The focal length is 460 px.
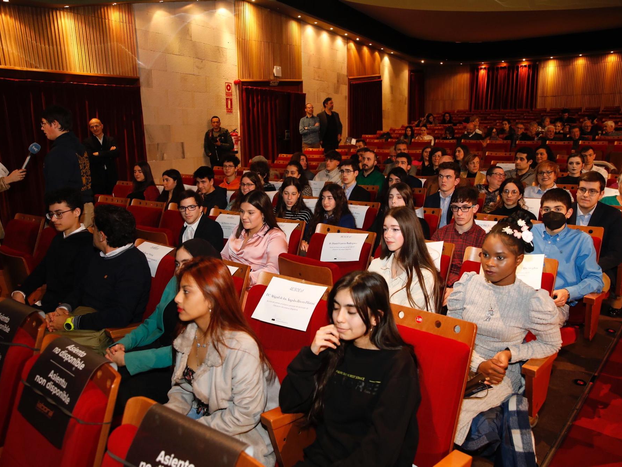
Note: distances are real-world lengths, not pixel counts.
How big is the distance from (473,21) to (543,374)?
52.2 feet

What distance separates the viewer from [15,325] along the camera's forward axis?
1.88 meters

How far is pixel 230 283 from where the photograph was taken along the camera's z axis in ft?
6.20

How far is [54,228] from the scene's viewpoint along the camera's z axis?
3.93 meters

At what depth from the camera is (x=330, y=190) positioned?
425 centimetres

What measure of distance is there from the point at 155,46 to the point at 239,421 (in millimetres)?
8683

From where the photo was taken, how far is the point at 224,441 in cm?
111

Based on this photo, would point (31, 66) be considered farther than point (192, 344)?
Yes

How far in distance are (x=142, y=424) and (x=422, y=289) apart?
5.25ft

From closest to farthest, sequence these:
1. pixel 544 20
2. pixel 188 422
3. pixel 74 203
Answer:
pixel 188 422 → pixel 74 203 → pixel 544 20

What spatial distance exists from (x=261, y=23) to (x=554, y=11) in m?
9.39

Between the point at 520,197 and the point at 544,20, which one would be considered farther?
the point at 544,20

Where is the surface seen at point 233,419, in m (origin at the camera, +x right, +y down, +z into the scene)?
(-0.28, 0.68, 1.71)

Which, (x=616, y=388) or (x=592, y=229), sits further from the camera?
(x=592, y=229)

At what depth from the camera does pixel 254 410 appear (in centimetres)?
172

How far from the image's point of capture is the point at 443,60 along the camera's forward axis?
19530 mm

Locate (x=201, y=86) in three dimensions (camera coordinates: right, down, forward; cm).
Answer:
(-226, -305, 966)

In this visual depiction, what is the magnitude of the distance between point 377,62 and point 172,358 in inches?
650

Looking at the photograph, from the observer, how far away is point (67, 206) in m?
3.19

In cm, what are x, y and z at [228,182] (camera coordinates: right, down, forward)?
(-113, -71, 644)

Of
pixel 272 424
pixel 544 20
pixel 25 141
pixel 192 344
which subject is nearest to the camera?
pixel 272 424

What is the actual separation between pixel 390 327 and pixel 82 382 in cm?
101

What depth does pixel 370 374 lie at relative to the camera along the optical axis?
1598 millimetres
